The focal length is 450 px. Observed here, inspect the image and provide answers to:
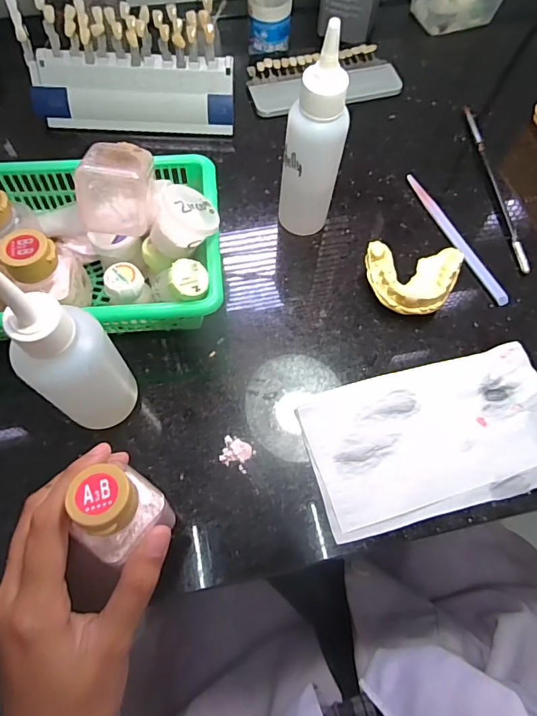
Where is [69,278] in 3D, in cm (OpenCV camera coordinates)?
(-13.1, -5.2, 29.9)

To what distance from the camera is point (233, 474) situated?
292 millimetres

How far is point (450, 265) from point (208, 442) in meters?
0.217

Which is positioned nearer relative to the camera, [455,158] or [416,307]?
[416,307]

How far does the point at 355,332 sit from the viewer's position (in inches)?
13.32

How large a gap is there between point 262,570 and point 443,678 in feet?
0.382

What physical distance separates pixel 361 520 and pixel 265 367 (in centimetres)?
12.0

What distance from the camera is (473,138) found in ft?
1.376

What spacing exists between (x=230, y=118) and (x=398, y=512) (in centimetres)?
35.4

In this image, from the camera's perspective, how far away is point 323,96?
10.53 inches

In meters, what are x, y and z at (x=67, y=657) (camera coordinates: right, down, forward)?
(-0.092, 0.137, 0.207)

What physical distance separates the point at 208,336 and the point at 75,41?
0.282 meters

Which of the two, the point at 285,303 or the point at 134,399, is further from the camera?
the point at 285,303

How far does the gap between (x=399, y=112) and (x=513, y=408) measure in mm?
302

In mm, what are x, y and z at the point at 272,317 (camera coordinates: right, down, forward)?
(3, -30, 341)

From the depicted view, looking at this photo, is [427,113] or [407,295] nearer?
[407,295]

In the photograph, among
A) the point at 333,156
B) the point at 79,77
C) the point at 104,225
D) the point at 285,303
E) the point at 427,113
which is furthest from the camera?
the point at 427,113

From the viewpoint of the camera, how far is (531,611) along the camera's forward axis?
0.395 meters

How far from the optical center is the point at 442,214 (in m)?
0.384

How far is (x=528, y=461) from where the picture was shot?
29.8 centimetres

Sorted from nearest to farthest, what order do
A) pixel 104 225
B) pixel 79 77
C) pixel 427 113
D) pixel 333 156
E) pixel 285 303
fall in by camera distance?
pixel 104 225 → pixel 333 156 → pixel 285 303 → pixel 79 77 → pixel 427 113

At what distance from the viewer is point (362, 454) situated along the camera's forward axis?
0.296 metres

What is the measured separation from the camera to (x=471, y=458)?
300 mm
